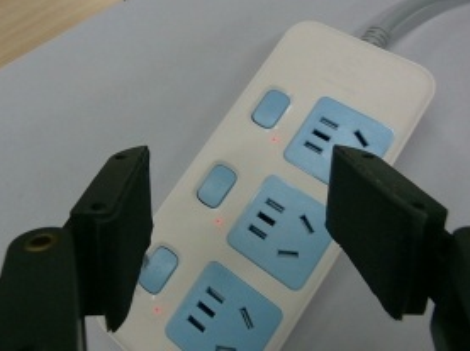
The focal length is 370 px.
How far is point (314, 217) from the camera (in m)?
0.14
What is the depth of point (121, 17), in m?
0.24
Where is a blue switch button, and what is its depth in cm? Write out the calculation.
Position in the image: (274, 104)
Opposite edges: (261, 124), (282, 91)
Span in the image = √((282 − 261)² + (124 − 91)²) = 39 px
Real span ≈ 1.8 cm
Depth = focal length × real span / span in the image = 370 × 1.8 / 39 = 17.1 cm
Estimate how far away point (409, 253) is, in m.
0.07
